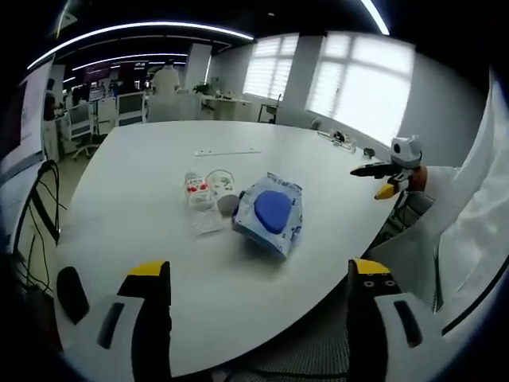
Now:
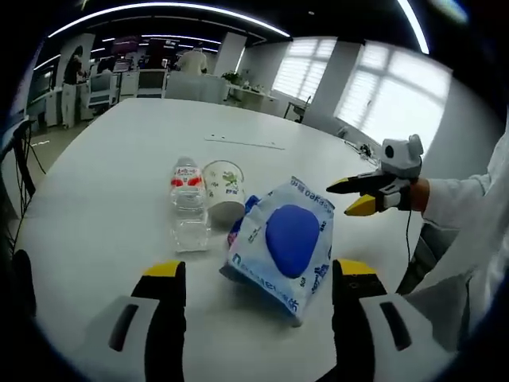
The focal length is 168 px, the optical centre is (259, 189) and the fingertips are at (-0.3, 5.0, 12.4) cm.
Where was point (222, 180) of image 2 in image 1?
[220, 183]
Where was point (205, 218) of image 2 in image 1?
[216, 208]
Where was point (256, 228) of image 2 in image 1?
[248, 206]
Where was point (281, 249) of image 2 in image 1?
[266, 218]
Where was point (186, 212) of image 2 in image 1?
[202, 206]
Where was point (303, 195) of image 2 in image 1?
[276, 183]
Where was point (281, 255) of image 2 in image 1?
[267, 222]
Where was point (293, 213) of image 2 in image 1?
[271, 196]
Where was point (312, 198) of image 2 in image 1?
[283, 185]
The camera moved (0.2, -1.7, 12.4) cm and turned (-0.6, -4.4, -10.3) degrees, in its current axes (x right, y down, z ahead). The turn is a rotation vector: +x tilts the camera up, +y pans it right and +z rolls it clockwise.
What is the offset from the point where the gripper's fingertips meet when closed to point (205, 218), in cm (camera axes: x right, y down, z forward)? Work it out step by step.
In image 1: (216, 208)
Lens distortion: small
With the camera's turn undone = (216, 208) rotated by (0.6, 4.4, 10.3) degrees = (227, 199)
Parallax in x = 227 − 205 = 22 px
Pixels from centre = 227 − 259 = -32 px
Depth = (focal length × move right − pixels from centre × move ahead) ÷ parallax = (168 × 0.2 − (-32) × 12.4) ÷ 22 = (33.6 − (-396.8)) ÷ 22 = 430.4 ÷ 22 = 19.6 cm
Right of the camera ≈ -6.5 cm
Down from the camera ≈ 3.5 cm
Offset = (right, down, depth) − fingertips = (-6.5, 3.5, 19.6) − (-0.3, 5.0, 12.4) = (-6.2, -1.5, 7.2) cm
Between the fingers? no
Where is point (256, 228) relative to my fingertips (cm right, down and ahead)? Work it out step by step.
In image 1: (248, 206)
Lens distortion: small
With the camera's turn undone = (248, 206) rotated by (0.6, 4.4, 10.3) degrees = (258, 203)
Parallax in y = 203 − 228 = -25 px
Pixels from centre = 203 − 189 = 14 px
Depth = (focal length × move down − pixels from centre × move ahead) ÷ parallax = (168 × (-1.7) − 14 × 12.4) ÷ (-25) = (-285.6 − 173.6) ÷ (-25) = -459.2 ÷ (-25) = 18.4 cm
Right of the camera = (x − centre x) × depth ÷ focal length = (256 − 259) × 18.4 ÷ 168 = -0.3 cm
Down from the camera = (y − centre y) × depth ÷ focal length = (228 − 189) × 18.4 ÷ 168 = 4.3 cm
Offset = (right, down, depth) − fingertips = (-0.3, 4.3, 18.4) − (-0.3, 5.0, 12.4) = (0.0, -0.7, 6.0) cm
Between the fingers? no
